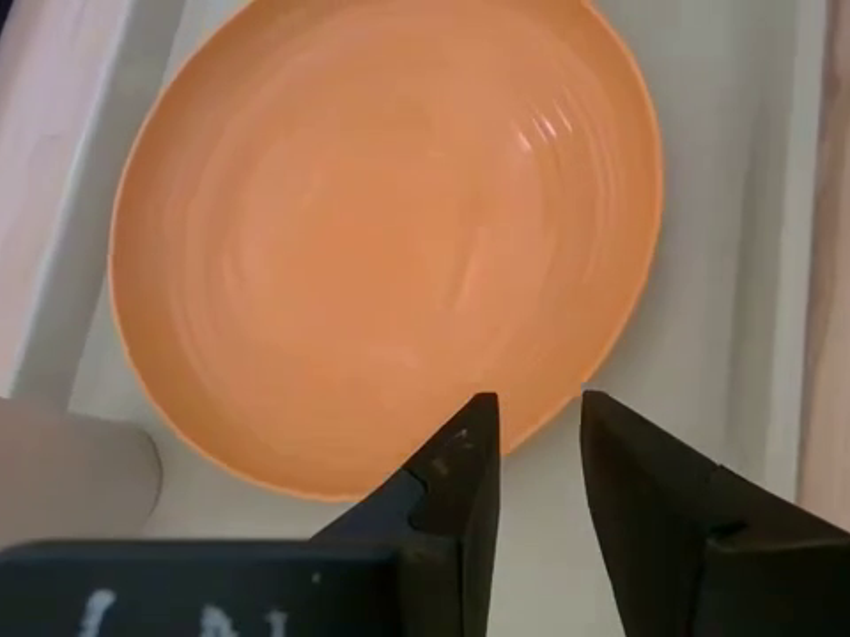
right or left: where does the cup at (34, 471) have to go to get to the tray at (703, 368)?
right
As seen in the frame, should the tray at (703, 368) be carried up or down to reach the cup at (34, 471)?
down
